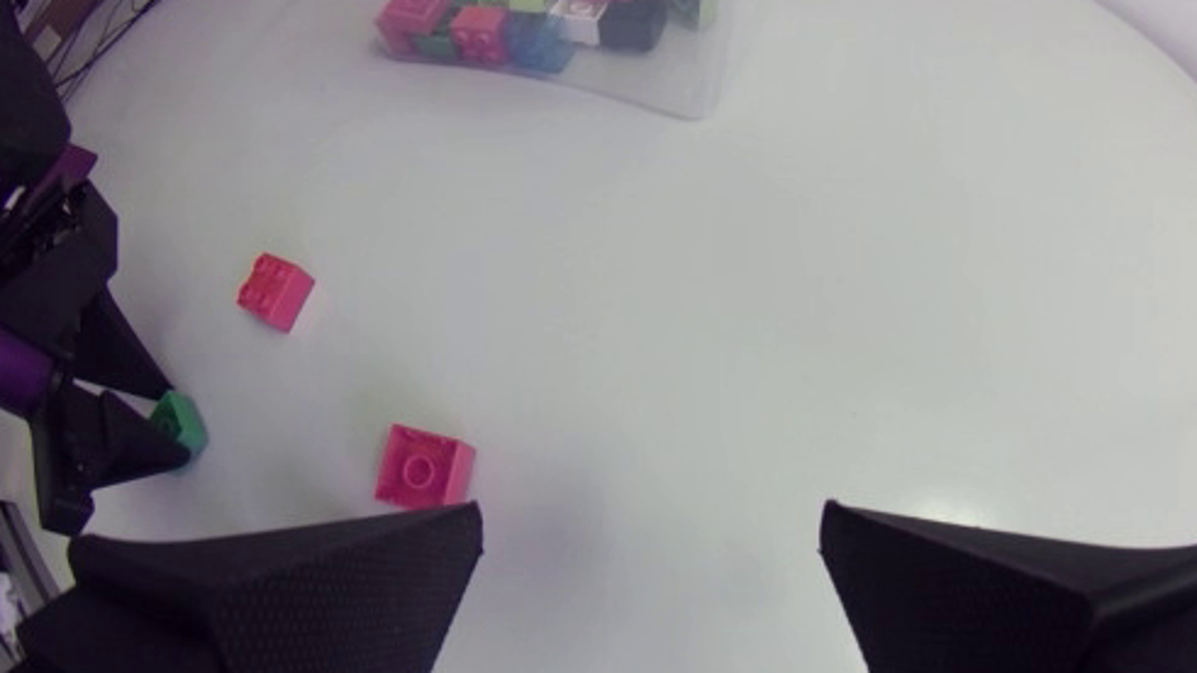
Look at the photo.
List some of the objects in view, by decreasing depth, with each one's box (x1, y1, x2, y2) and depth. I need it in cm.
- pink toy brick: [451, 5, 507, 66], 24.9 cm
- blue toy brick: [505, 12, 575, 73], 24.8 cm
- pink toy brick: [236, 254, 314, 332], 22.6 cm
- pink toy brick: [375, 424, 475, 510], 20.2 cm

